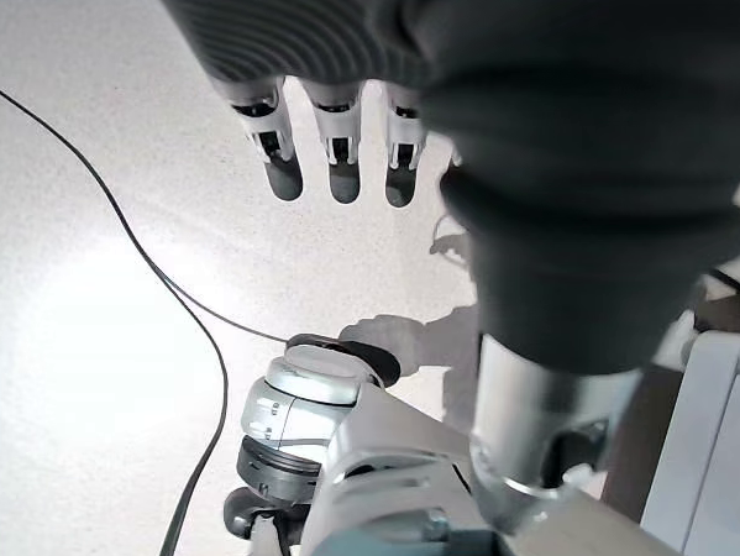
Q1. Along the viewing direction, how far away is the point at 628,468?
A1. approximately 63.3 centimetres

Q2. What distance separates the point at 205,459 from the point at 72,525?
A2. approximately 19.0 centimetres

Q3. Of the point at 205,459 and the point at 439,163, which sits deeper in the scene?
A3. the point at 439,163

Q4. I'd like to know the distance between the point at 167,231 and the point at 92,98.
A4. approximately 21.2 centimetres

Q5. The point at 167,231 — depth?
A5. approximately 55.7 centimetres

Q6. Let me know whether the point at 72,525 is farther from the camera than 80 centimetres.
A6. nope

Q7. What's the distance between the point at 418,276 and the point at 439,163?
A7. approximately 19.6 centimetres

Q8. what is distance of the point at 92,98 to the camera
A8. approximately 56.1 centimetres

